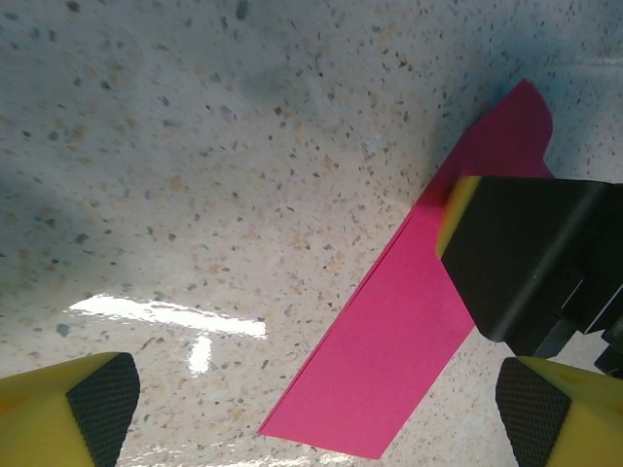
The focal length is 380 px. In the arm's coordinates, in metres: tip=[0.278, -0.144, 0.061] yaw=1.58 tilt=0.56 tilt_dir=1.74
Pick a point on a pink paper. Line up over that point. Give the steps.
Pink paper: at (403, 323)
Going straight down, the gripper lands at: (240, 282)
Gap right in the picture ≈ 0.082 m
Gap up in the picture ≈ -0.047 m
Picture right, in the arm's axes = (cos(yaw), sin(yaw)) = (cos(1.58), sin(1.58)) = (-0.009, 1.000)
Picture up, in the arm's axes = (-sin(yaw), cos(yaw)) = (-1.000, -0.009)
Move = gap right * picture right + gap up * picture up = 0.082 * (-0.009, 1.000) + (-0.047) * (-1.000, -0.009) = (0.046, 0.082) m
Goal = tip + move = (0.278, -0.144) + (0.046, 0.082) = (0.324, -0.062) m
Distance to move = sqrt(0.046^2 + 0.082^2) = 0.094 m
Lined up before moving (within 0.02 m)? 0.094 >= 0.02, so no
